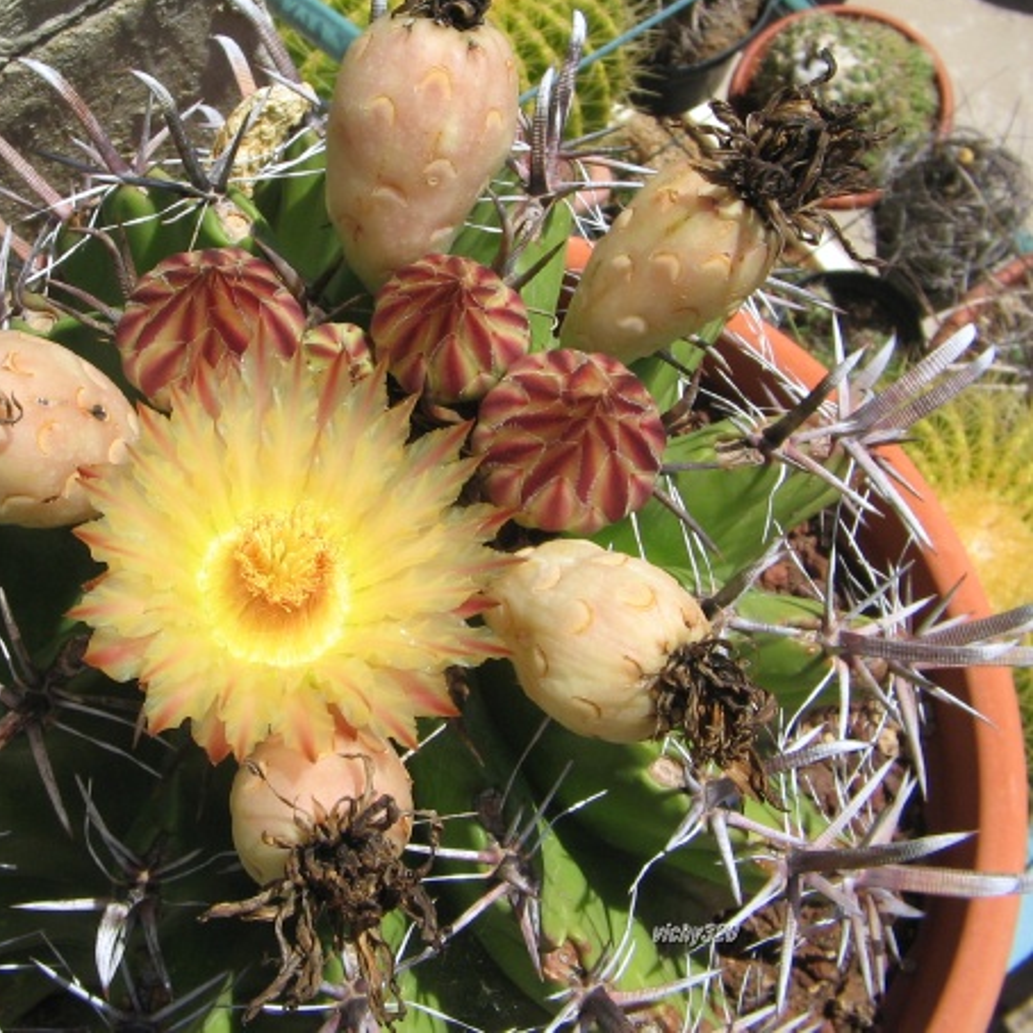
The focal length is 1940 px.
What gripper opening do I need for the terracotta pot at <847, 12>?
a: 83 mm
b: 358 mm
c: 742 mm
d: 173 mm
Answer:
a
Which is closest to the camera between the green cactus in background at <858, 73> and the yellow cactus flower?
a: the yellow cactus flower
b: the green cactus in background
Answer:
a
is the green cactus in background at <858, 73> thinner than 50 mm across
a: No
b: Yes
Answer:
a
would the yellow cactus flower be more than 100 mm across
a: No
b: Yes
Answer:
a
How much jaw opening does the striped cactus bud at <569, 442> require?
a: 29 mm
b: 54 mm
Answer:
a
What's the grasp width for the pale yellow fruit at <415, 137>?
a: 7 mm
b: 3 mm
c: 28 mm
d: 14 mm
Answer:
c
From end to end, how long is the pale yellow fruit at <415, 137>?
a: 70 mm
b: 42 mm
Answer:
b
